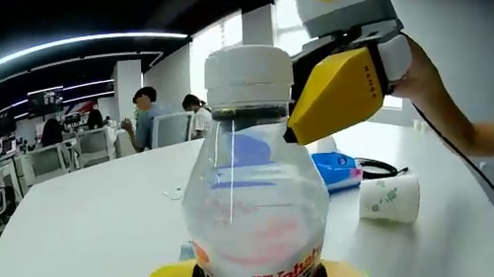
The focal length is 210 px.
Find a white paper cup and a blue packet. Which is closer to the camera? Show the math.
White paper cup: pixel (389, 199), depth ≈ 23.2 cm
Blue packet: pixel (337, 170), depth ≈ 35.5 cm
Depths: 23.2 < 35.5
Closer to the camera: white paper cup
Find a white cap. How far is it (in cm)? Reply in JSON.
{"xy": [247, 77], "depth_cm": 6.7}
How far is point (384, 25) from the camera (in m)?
0.096
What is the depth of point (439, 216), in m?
0.240
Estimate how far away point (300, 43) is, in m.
2.510
